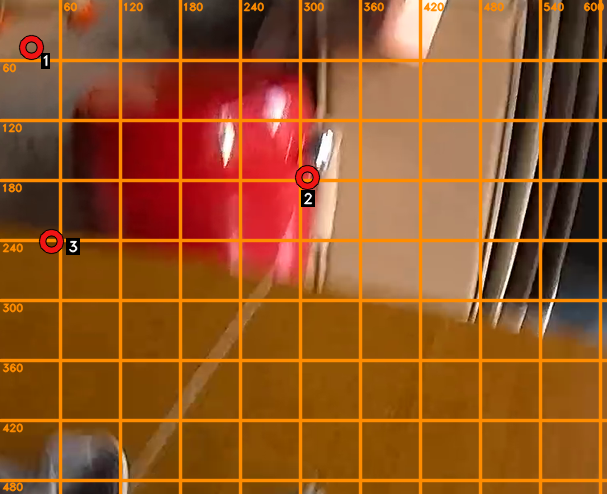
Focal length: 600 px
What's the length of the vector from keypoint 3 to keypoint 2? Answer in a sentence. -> Keypoint 3 and keypoint 2 are 29.9 centimetres apart.
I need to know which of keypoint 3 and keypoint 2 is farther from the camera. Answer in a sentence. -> In this photo, of keypoint 3 and keypoint 2, the more distant one is keypoint 2.
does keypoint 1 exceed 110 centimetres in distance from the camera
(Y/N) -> Y
